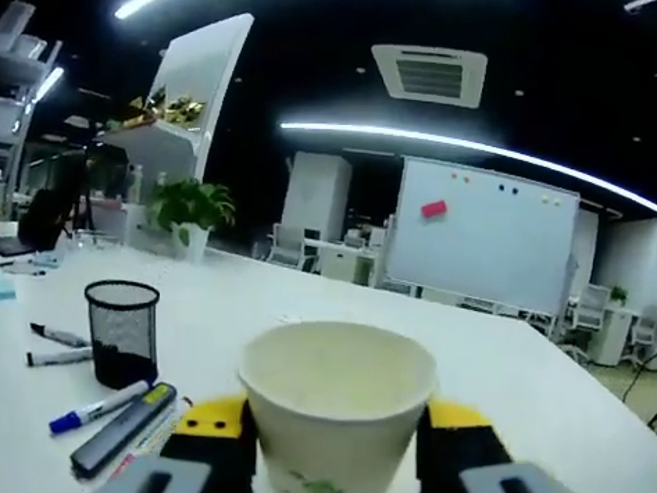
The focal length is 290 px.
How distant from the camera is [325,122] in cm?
420.8

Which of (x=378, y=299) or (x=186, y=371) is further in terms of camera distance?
(x=378, y=299)

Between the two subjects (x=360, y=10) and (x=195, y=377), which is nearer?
(x=195, y=377)

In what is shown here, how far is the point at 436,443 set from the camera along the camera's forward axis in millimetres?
70

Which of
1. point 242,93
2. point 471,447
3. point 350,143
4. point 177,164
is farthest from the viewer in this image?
point 350,143

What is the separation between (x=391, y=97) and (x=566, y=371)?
133.21 inches

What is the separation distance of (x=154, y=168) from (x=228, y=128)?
3575 mm

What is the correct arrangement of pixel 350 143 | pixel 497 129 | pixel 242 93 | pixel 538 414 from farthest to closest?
pixel 350 143, pixel 242 93, pixel 497 129, pixel 538 414

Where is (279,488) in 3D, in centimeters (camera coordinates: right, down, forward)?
(-2.0, 9.4, 8.4)

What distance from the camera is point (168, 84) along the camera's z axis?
1409mm

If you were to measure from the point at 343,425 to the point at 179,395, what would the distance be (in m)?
0.27

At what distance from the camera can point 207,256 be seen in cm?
116.6

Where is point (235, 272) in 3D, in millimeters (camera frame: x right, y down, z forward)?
(-315, 87, 955)

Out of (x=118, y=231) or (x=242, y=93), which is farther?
(x=242, y=93)

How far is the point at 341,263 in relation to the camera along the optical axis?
3310 millimetres

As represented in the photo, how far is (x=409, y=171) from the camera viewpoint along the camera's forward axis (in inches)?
52.05

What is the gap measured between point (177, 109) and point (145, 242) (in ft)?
2.05

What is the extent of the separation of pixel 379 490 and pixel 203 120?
60.63 inches

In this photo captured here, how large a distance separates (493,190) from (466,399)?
3.612 ft

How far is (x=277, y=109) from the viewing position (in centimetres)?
396.2

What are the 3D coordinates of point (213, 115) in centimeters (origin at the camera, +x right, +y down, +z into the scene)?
(-58.5, -66.3, 129.5)

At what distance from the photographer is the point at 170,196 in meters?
0.97

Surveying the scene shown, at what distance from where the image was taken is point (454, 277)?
1.22 meters
